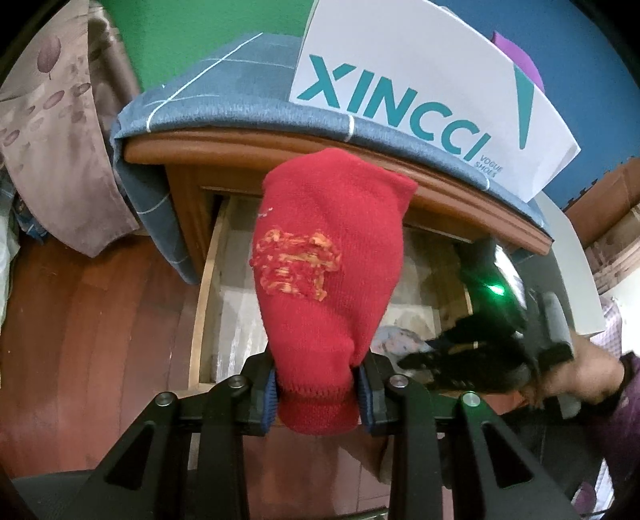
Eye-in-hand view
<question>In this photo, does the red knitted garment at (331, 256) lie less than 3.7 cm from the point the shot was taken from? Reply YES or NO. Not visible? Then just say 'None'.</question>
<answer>NO</answer>
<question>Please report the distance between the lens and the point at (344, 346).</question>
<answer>8.3 cm</answer>
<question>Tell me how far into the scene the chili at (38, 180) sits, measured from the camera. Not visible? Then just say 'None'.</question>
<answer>None</answer>
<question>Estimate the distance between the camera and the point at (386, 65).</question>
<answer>11.8 cm</answer>
